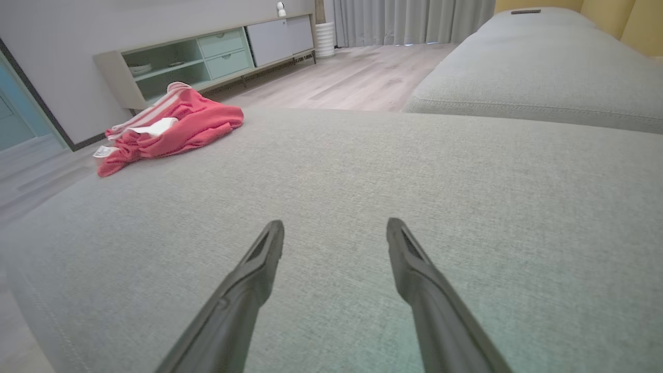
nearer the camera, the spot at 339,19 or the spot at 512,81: the spot at 512,81
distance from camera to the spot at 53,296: 22 centimetres
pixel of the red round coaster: can't see any red round coaster
